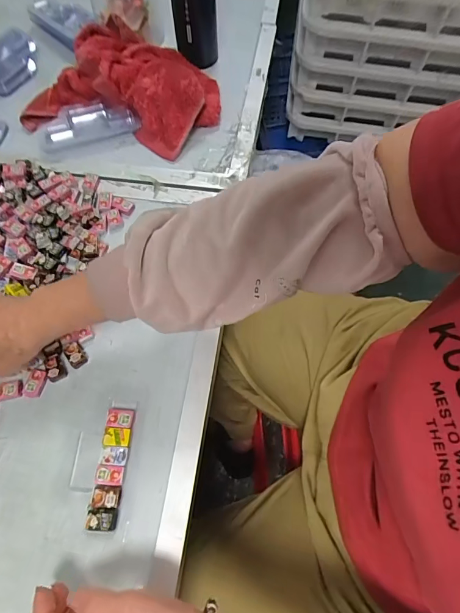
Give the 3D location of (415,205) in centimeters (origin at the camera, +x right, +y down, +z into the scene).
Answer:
(10.1, -5.5, 20.9)

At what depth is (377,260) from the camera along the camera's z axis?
230mm

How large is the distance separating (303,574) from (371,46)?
0.76 meters

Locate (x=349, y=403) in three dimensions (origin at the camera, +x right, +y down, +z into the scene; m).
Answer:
(0.125, 0.101, 0.398)

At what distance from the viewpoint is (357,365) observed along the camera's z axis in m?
0.43

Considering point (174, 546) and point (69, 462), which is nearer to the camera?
point (174, 546)

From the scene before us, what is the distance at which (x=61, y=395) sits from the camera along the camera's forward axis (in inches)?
15.77

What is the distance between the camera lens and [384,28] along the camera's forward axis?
59.9 cm

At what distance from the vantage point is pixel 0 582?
33.4 cm

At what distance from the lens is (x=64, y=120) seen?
0.54 metres

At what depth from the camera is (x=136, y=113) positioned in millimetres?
525

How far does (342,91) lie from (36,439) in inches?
29.34

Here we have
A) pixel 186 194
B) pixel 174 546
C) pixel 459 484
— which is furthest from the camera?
pixel 186 194

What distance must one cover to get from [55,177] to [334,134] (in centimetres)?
57.1

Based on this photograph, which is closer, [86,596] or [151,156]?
[86,596]

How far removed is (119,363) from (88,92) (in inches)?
15.55

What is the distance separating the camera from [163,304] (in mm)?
300

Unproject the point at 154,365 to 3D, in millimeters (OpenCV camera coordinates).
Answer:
(-80, 63, 405)

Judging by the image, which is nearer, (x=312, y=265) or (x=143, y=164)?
(x=312, y=265)

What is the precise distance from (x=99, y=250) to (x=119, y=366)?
14.5 centimetres

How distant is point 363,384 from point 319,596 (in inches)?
8.29

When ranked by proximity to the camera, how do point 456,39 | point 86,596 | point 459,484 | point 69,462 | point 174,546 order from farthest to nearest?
point 456,39 → point 69,462 → point 174,546 → point 86,596 → point 459,484

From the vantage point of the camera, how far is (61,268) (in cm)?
44.9
